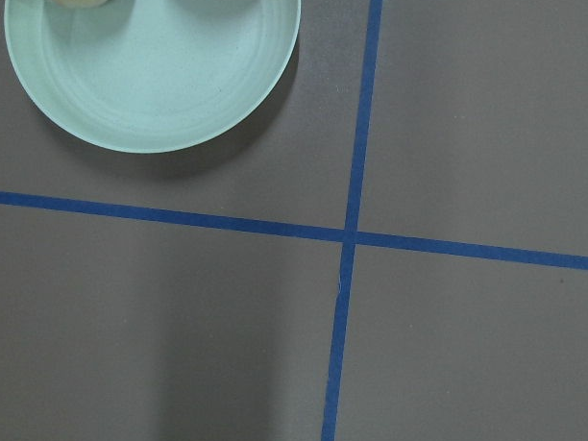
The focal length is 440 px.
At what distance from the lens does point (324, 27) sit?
14.28 inches

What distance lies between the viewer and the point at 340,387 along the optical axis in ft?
1.122

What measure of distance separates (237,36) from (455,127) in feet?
0.624

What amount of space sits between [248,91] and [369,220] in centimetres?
13.8

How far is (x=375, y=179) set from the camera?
0.353 m

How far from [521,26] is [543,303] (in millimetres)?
223

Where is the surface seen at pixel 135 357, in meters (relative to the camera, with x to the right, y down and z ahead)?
(-0.124, 0.108, 0.348)

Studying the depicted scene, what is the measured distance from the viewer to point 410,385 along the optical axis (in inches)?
13.40

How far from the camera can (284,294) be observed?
1.143 feet

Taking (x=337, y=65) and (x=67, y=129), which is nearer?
(x=67, y=129)

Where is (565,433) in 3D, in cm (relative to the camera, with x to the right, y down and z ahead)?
(20.7, 16.3, 33.4)

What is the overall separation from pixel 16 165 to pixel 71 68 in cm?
9.1

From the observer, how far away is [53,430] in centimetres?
34.6

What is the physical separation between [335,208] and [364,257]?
0.147ft

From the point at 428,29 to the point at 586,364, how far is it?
292 millimetres

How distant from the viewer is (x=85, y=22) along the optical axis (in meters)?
0.363

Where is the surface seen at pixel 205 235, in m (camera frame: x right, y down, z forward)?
(-0.071, 0.012, 0.354)

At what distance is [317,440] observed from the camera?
0.340 metres

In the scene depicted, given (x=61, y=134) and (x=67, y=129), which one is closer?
(x=67, y=129)

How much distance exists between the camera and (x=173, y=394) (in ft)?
1.134
